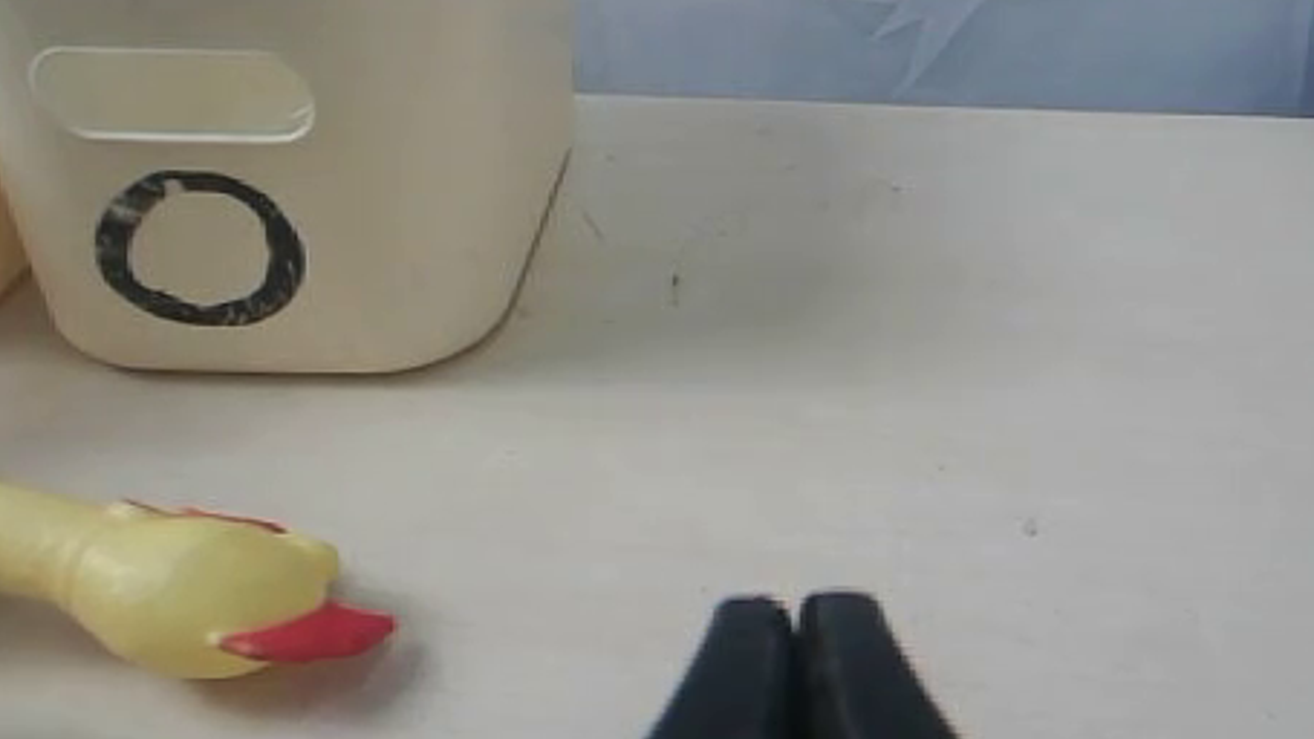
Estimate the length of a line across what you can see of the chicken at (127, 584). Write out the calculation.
Real size ~ 3.7 cm
Edges: (115, 654), (141, 506)
Size in the image = sqrt((141 - 115)**2 + (654 - 506)**2) = 150 px
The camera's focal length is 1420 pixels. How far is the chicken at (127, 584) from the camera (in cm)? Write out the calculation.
Distance from the camera = focal length * real size / size in the image = 1420 * 3.7 / 150 = 35.0 cm
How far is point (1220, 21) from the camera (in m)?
0.792
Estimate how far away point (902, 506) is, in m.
0.431
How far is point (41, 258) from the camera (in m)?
0.469
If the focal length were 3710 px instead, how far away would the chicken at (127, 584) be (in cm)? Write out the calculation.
Distance from the camera = focal length * real size / size in the image = 3710 * 3.7 / 150 = 91.5 cm
